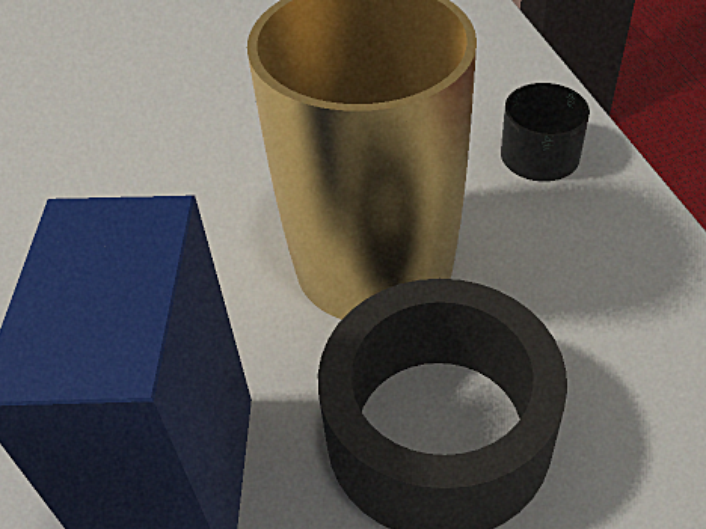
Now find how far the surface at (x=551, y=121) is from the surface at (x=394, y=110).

0.222 meters

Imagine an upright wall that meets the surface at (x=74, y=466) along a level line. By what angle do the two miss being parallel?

0 deg

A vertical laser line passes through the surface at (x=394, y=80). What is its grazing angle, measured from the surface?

1 deg

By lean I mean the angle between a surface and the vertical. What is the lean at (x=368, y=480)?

0 deg

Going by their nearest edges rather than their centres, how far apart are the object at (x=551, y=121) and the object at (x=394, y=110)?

0.062 meters

